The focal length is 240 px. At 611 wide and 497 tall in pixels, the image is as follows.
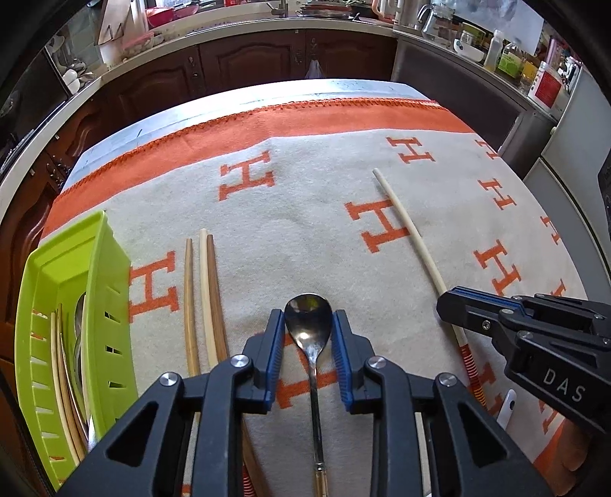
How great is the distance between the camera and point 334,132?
219 millimetres

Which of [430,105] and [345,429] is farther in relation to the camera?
[430,105]

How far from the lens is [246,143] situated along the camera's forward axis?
0.679 ft

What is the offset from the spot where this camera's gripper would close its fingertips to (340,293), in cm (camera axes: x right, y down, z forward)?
(2.2, -1.5, 0.6)

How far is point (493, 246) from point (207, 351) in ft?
0.762

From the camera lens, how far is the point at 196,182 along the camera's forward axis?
0.180 meters

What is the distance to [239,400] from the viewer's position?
0.065 m

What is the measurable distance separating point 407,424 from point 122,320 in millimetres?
158

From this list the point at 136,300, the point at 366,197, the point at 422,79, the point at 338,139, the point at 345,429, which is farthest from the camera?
the point at 422,79

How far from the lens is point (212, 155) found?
0.655ft

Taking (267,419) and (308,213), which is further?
(308,213)

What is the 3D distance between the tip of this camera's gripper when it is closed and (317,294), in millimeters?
17

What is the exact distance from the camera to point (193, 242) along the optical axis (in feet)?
0.496

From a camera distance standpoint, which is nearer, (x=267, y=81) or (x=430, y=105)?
(x=430, y=105)

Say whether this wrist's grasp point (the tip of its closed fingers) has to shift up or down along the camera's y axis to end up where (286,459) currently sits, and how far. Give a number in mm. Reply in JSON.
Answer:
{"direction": "down", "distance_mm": 70}

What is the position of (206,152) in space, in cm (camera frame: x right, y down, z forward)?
(-9.7, -10.6, 20.2)

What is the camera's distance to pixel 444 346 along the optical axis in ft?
0.392

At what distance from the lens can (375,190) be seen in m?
0.179

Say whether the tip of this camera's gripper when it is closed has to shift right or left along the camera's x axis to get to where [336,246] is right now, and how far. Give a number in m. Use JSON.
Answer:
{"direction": "right", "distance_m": 0.021}

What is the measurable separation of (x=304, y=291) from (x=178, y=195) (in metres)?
0.134

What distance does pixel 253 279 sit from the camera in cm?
13.9

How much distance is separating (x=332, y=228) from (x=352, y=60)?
89.4 centimetres

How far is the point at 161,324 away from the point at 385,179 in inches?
7.90

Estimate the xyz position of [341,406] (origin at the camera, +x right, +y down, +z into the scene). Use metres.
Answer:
(0.020, 0.077, 0.105)

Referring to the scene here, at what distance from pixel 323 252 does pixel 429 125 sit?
0.259 meters

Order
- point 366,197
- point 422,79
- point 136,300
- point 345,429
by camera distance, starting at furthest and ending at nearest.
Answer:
point 422,79, point 366,197, point 136,300, point 345,429

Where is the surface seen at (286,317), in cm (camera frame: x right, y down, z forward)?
(-0.9, 3.1, 12.0)
